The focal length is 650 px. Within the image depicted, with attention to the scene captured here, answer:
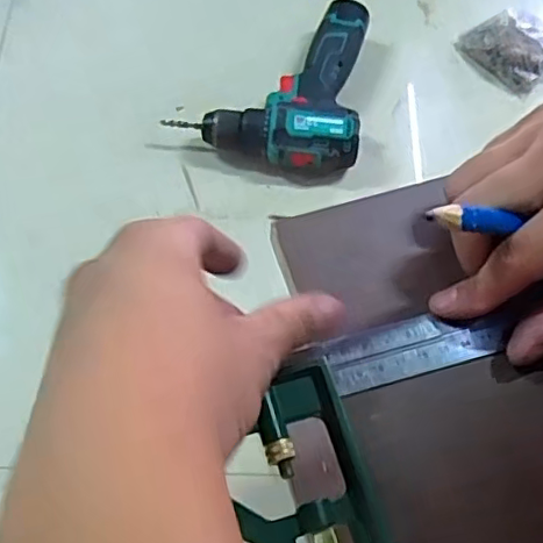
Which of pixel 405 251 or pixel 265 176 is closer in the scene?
pixel 405 251

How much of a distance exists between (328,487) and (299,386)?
4.1 centimetres

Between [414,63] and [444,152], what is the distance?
4.63 inches

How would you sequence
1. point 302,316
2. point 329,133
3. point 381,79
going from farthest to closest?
1. point 381,79
2. point 329,133
3. point 302,316

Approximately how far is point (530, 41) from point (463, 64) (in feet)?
0.237

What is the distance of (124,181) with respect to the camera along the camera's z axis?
67.0 cm

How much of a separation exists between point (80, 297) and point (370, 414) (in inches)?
5.00

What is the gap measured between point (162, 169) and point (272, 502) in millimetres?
488

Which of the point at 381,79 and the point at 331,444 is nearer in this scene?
the point at 331,444

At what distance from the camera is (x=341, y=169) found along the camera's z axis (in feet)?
2.169

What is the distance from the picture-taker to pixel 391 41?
2.426 feet

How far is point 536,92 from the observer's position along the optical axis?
737mm

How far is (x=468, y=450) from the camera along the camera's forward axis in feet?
0.867

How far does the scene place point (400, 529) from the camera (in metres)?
0.247

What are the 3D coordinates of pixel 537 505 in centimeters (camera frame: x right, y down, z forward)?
(10.5, 9.3, 25.7)

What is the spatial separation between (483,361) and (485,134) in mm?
482

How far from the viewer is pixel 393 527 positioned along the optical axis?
0.247 m

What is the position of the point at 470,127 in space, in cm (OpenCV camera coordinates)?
(21.4, -15.5, 70.4)

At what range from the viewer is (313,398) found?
26.5 cm

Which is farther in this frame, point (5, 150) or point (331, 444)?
point (5, 150)

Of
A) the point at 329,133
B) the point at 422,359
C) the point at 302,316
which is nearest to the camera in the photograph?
the point at 302,316

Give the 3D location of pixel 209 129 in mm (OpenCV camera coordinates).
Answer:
(-61, -141, 646)

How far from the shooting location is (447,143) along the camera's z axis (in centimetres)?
69.5
